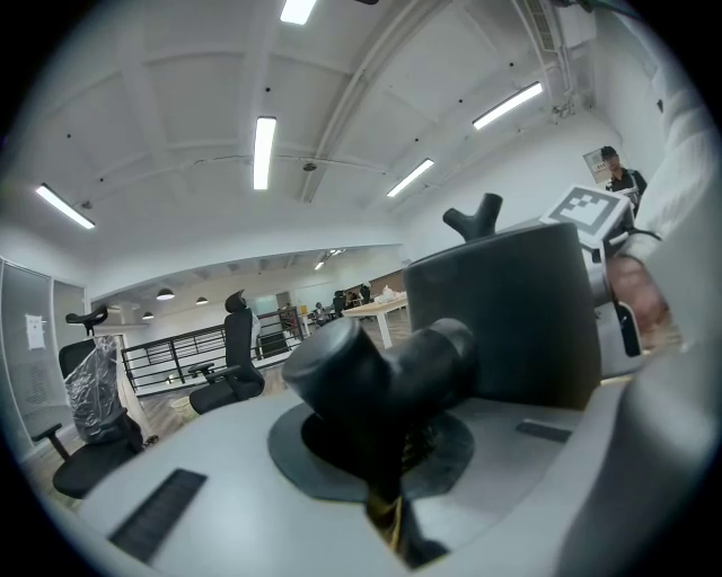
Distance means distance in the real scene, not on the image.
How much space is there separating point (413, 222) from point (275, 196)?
3.804 meters

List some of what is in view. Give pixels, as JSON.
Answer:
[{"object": "thick black stub", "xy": [371, 371]}]

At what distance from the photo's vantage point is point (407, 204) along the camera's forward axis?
4.741 metres

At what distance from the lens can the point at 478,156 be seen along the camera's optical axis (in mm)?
2796

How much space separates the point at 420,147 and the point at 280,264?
4.728 metres

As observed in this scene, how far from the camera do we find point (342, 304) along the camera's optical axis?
4.572 metres

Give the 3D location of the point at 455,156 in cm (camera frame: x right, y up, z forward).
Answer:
(206.5, 295.9, 293.3)

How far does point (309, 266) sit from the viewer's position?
5.454 metres

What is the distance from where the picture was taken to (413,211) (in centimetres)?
469.7

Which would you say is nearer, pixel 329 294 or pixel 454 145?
pixel 454 145

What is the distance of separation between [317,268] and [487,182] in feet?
17.413

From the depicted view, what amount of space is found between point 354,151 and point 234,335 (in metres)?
3.530

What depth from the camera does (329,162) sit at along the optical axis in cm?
230.3

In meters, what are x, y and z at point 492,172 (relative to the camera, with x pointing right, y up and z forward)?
(2.826, 2.525, 2.730)

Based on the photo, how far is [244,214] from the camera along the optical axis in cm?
312.5

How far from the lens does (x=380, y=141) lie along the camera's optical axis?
2580 millimetres

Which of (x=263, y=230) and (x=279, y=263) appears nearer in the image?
(x=263, y=230)

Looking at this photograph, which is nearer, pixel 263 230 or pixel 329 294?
pixel 263 230
